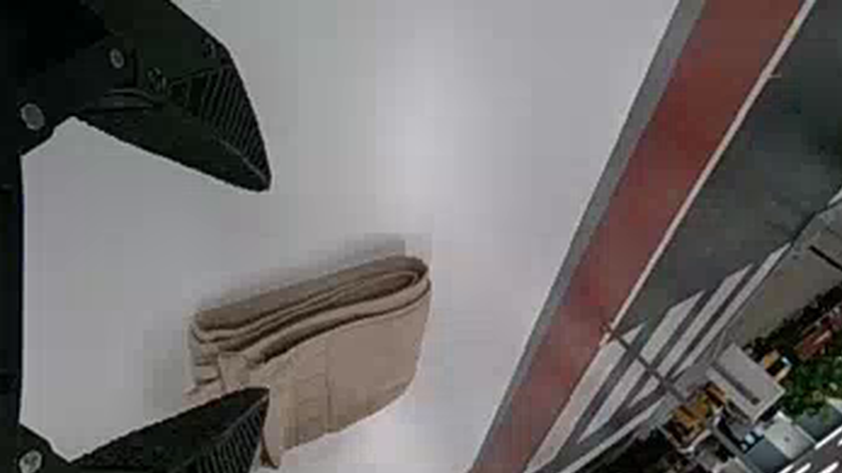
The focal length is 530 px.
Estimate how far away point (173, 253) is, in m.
0.327
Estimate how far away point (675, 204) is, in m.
3.009
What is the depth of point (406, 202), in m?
0.426
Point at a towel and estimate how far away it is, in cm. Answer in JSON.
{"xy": [355, 365], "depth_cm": 48.5}
